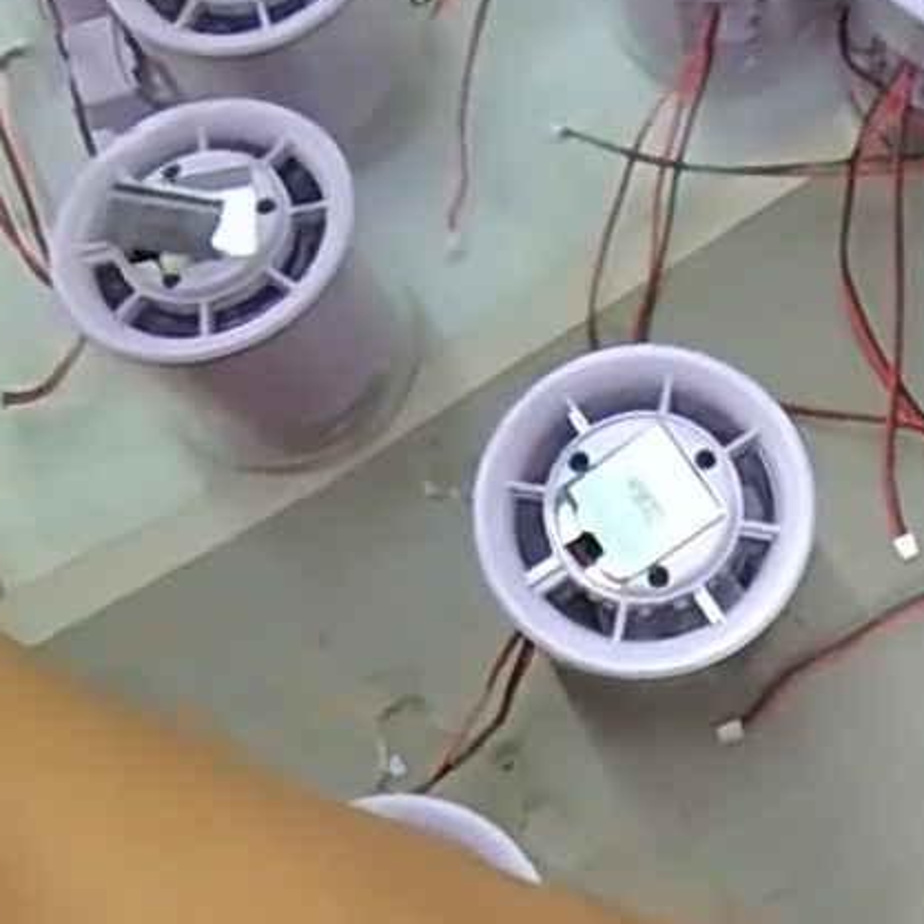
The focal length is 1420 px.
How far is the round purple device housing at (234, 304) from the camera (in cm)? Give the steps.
Edge pixels: (145, 120), (325, 460)
Physical size ≈ 7.7 cm
Apparent size = √((325 − 145)² + (460 − 120)²) = 385 px
Depth = focal length × physical size ÷ apparent size = 1420 × 7.7 ÷ 385 = 28.4 cm
